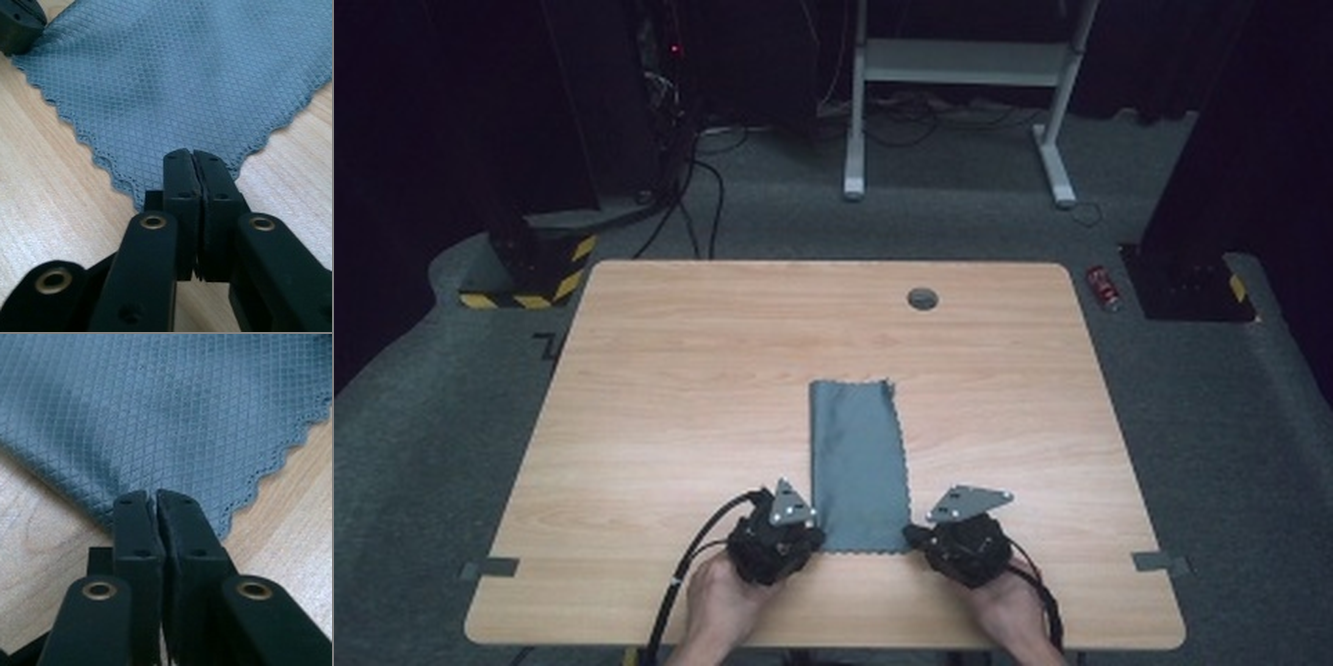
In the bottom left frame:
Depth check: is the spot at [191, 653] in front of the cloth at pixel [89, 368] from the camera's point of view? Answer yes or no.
Yes.
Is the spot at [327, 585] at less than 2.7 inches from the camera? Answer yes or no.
No.
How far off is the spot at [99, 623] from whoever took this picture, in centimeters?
6.1 centimeters.
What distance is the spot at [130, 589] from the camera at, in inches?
2.7 inches.
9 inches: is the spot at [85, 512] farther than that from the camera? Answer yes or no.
No.
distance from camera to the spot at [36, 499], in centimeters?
11.2 centimeters.
